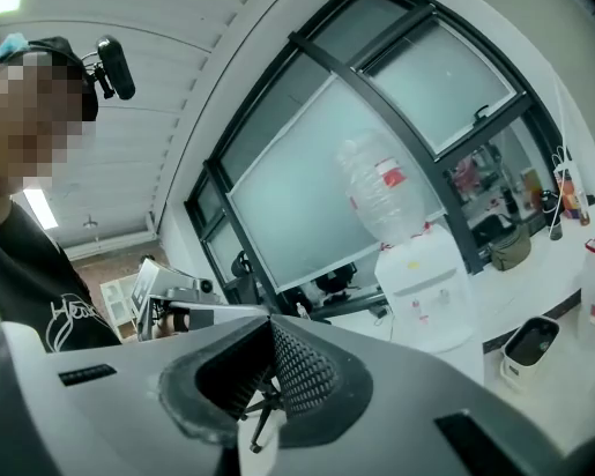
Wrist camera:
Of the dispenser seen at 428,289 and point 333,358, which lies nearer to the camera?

Point 333,358.

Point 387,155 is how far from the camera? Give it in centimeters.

Approximately 58.6 cm.

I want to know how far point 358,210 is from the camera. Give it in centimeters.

Approximately 70.4 cm.

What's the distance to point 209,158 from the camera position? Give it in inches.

Approximately 77.1 in.

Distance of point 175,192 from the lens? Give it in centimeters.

Approximately 219.3 cm.

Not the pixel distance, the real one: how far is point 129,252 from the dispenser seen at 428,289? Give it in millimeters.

Approximately 3957 mm.

